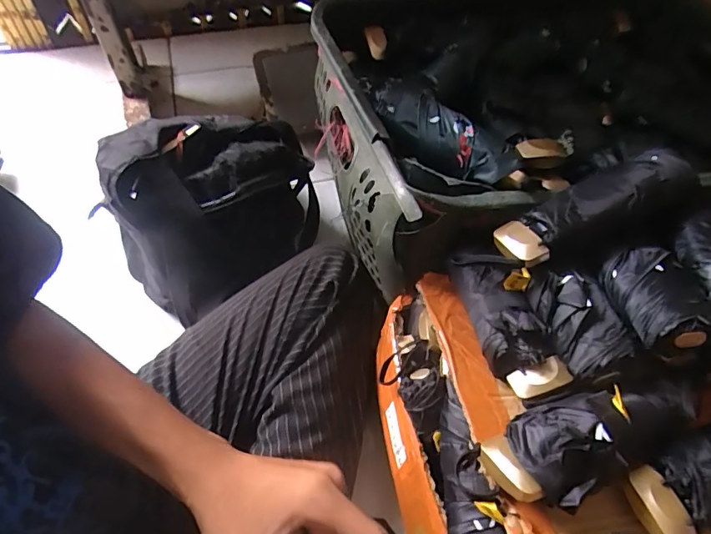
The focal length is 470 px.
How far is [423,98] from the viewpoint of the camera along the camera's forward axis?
45.9 centimetres

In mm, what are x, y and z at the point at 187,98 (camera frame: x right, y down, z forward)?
(-357, -359, 1000)

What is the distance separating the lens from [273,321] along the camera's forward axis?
544mm

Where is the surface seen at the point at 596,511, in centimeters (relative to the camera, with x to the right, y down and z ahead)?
(17.8, 18.0, 34.9)

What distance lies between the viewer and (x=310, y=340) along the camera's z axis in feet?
1.74

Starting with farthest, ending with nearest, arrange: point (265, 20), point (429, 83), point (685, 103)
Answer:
1. point (265, 20)
2. point (685, 103)
3. point (429, 83)

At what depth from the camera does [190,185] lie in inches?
23.29

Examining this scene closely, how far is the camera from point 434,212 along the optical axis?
44.7 cm

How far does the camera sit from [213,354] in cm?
52.8

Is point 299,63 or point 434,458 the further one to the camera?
point 299,63

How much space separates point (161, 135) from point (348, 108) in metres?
0.26

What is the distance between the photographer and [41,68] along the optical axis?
1063mm

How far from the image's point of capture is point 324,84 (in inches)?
21.77

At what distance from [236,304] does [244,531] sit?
33.2 cm

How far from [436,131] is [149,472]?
1.196ft

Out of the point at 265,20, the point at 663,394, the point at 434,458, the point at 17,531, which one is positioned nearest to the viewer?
the point at 17,531

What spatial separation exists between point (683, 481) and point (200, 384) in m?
0.44

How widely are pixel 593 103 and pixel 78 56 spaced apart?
3.414 feet

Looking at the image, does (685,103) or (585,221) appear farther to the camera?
(685,103)

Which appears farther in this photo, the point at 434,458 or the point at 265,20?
the point at 265,20

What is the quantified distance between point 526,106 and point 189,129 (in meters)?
0.43

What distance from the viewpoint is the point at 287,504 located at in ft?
0.84

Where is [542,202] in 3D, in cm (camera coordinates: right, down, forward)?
(16.6, -5.8, 42.0)
